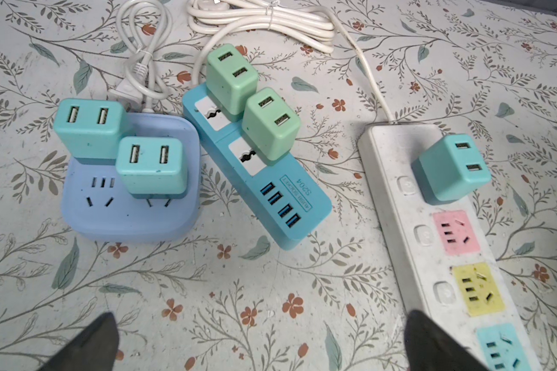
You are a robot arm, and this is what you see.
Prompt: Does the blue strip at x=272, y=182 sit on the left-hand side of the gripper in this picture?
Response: no

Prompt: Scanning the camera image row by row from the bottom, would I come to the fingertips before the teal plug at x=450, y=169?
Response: yes

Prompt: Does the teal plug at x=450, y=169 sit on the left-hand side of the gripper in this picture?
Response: no

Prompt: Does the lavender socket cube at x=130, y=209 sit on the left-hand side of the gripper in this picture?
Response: yes

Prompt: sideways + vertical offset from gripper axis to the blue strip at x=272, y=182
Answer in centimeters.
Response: right: 1.2 cm and down: 3.2 cm

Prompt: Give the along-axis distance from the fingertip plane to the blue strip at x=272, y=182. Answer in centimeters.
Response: 14.6 cm

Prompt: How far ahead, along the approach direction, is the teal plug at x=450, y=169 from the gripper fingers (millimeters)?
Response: 136 mm

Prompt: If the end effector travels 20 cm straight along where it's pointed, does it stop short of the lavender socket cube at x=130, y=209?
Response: no

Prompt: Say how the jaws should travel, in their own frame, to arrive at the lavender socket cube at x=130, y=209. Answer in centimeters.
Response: left: 9.4 cm, down: 3.6 cm and forward: 11.6 cm

